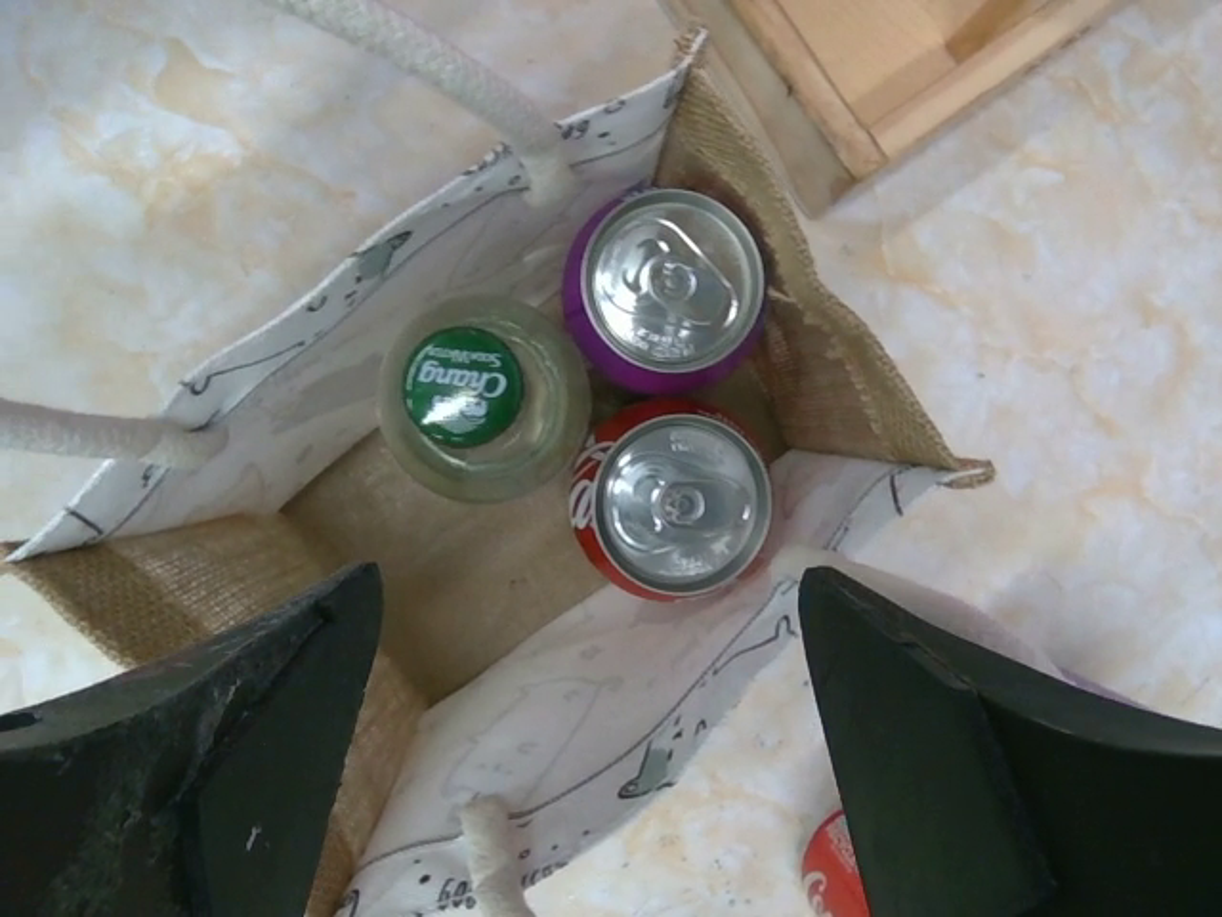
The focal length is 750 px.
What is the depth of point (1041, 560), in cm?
35.6
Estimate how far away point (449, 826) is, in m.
0.207
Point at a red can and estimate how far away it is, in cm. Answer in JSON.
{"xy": [829, 864], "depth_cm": 32.3}
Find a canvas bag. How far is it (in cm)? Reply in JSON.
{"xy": [239, 497], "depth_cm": 25.9}
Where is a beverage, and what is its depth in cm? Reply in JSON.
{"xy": [485, 386], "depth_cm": 16.4}
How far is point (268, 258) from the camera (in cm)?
32.1
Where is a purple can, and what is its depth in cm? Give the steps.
Pixel: (663, 272)
Edge pixels: (664, 190), (664, 394)
Apparent size = 394 - 190 = 204 px
Real size ≈ 6.1 cm
Distance = focal length * real size / apparent size = 750 * 6.1 / 204 = 22.4 cm
